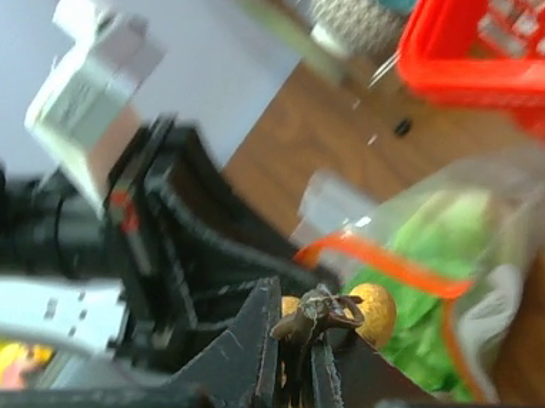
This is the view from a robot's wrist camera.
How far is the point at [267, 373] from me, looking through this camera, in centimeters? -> About 8 centimeters.
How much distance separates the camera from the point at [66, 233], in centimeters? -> 28 centimeters.
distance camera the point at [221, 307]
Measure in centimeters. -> Roughly 30 centimeters.
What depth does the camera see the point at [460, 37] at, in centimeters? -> Roughly 28 centimeters.
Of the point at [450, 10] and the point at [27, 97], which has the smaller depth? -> the point at [450, 10]
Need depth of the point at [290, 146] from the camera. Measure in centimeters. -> Its depth is about 73 centimeters.
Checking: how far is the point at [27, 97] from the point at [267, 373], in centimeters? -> About 71 centimeters, straight-line.
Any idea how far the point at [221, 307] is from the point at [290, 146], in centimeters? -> Roughly 45 centimeters.
